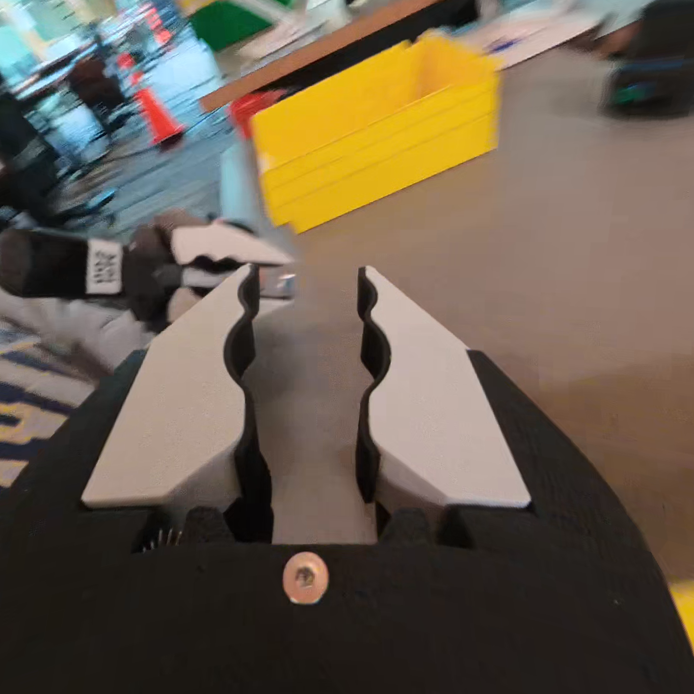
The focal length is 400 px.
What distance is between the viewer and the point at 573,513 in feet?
0.223

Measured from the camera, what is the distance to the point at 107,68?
337.2 cm

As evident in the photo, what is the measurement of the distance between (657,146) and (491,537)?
1.627 feet

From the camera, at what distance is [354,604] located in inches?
2.05

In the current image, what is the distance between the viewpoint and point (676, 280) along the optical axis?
0.313m

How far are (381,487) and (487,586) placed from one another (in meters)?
0.025

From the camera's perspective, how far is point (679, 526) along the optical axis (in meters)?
0.234

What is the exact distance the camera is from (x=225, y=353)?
0.300 feet

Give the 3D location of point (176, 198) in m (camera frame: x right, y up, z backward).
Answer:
(-1.156, 1.011, -2.452)

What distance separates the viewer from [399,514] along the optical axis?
0.065 m

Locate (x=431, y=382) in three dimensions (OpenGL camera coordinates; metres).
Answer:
(0.017, -0.007, -0.088)

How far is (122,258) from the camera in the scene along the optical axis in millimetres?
287

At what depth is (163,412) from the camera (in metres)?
0.077

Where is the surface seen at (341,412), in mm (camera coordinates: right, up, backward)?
(-7, -50, -333)

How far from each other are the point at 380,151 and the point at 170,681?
47.7 cm
